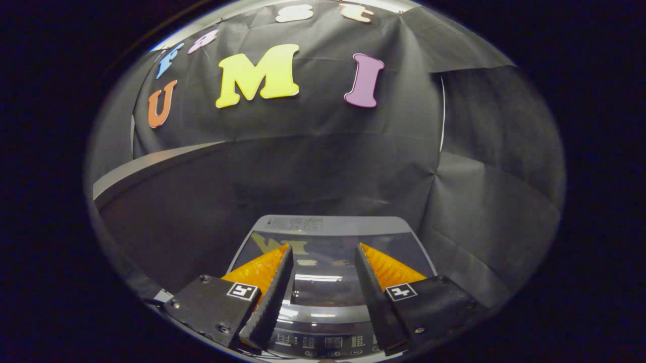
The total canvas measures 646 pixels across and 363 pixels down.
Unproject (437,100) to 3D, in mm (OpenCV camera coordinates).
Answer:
(412, -355, 419)

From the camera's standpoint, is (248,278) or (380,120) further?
(380,120)

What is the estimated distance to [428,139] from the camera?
49.2 cm

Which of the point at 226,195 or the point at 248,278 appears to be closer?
the point at 248,278

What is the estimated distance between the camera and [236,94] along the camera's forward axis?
1.436 feet

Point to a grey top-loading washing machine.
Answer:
(328, 224)

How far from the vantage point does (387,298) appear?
0.060 m

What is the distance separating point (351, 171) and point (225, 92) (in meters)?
0.623

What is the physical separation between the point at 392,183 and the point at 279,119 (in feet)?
1.657

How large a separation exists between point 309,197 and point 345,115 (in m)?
0.384

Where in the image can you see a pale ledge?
(141, 163)

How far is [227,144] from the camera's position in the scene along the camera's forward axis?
0.518 m

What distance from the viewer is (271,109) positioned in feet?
1.597

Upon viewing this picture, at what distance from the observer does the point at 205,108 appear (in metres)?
0.443

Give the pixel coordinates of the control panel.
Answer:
(323,342)

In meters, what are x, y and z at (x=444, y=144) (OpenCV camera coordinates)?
(0.441, -0.168, 0.476)

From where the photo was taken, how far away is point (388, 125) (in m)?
0.539

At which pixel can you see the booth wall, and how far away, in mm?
[313,166], 594 mm

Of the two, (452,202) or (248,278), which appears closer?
(248,278)

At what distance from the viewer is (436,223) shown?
521 millimetres

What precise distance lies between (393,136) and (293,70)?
0.463 m
